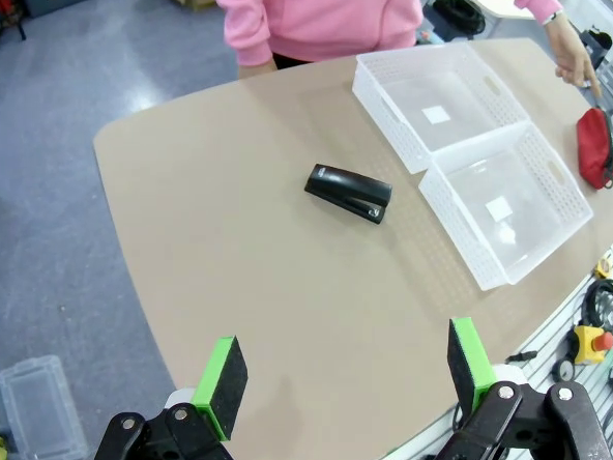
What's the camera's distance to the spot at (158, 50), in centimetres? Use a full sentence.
Relative to the camera, the spot at (158, 50) sits at a depth of 184.0 centimetres.

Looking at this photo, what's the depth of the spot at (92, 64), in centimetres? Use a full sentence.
The camera is separated from the spot at (92, 64) by 173.9 centimetres.

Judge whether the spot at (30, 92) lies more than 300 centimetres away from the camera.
Nope.

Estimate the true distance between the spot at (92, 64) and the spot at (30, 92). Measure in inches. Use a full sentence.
Measured point to point, the spot at (92, 64) and the spot at (30, 92) are 15.8 inches apart.

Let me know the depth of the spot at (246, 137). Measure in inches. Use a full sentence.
The z-distance from the camera to the spot at (246, 137) is 21.9 inches.

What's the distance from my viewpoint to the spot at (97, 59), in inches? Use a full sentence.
The distance from the camera to the spot at (97, 59) is 69.3 inches.

